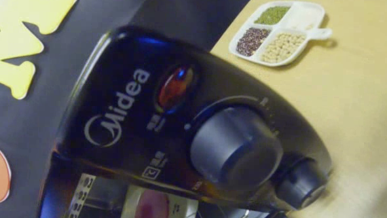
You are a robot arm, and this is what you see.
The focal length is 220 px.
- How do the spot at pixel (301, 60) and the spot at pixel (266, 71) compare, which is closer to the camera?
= spot at pixel (301, 60)
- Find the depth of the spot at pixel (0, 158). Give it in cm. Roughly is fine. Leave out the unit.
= 43
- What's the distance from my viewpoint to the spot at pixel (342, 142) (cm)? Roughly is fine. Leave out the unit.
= 16
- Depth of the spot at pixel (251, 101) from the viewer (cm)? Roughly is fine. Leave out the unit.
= 9
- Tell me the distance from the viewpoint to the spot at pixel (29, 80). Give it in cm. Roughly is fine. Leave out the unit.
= 44
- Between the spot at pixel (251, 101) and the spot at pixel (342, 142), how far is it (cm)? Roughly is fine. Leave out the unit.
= 14
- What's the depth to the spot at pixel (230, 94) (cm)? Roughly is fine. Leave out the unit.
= 9
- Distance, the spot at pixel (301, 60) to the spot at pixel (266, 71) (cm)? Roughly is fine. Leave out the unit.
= 6
